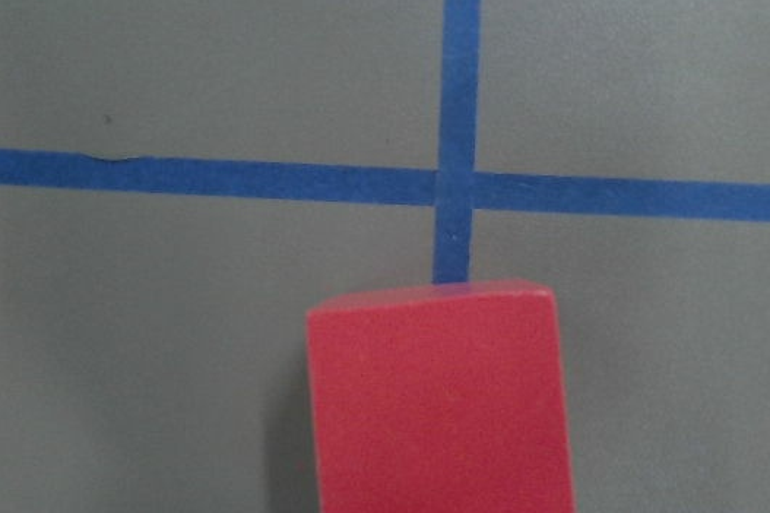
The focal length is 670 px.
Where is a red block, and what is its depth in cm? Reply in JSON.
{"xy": [440, 396], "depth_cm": 13.5}
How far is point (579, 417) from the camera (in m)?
0.182
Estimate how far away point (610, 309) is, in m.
0.182
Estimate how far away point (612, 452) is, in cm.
18.2
